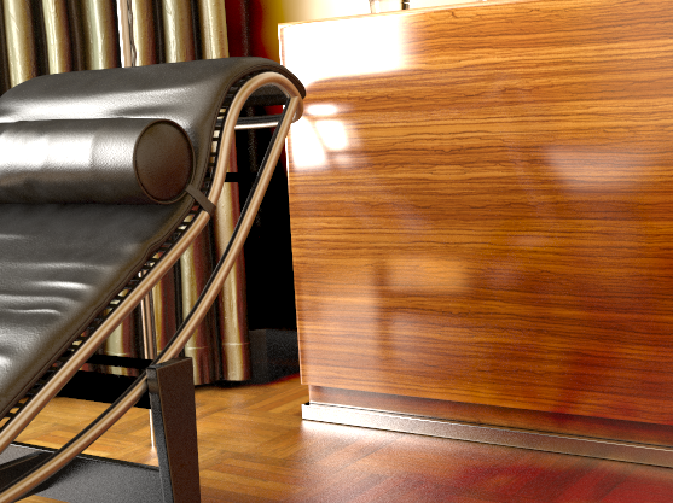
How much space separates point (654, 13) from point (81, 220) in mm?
1047

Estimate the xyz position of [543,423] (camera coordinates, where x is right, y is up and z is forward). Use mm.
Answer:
(416, -347, 2133)

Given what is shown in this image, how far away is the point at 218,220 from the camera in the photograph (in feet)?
9.09

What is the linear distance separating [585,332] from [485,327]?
0.71 ft

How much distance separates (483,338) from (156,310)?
3.16 feet

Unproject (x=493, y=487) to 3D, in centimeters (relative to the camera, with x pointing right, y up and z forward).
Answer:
(29, -43, 194)

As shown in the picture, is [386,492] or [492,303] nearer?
[386,492]

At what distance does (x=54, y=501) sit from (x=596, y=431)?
104 centimetres

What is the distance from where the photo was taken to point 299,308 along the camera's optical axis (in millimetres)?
2421

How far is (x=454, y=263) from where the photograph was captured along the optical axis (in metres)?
2.17

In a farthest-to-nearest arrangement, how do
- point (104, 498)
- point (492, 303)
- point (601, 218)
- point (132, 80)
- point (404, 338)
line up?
1. point (404, 338)
2. point (492, 303)
3. point (601, 218)
4. point (132, 80)
5. point (104, 498)

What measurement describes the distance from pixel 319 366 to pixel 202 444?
0.30 meters

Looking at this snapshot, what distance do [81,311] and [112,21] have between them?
1375 millimetres

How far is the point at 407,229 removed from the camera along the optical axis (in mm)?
2224

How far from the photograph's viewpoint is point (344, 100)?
2.27 meters

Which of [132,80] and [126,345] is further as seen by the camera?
[126,345]

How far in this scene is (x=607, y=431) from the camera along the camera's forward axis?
205 cm

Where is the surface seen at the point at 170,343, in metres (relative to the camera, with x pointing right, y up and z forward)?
(-0.25, -0.14, 1.64)

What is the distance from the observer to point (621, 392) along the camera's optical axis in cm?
200

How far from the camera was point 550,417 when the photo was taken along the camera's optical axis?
2.12 metres

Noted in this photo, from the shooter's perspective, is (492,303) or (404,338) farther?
(404,338)

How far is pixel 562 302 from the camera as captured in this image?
2041 millimetres

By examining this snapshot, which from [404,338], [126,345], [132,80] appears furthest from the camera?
[126,345]
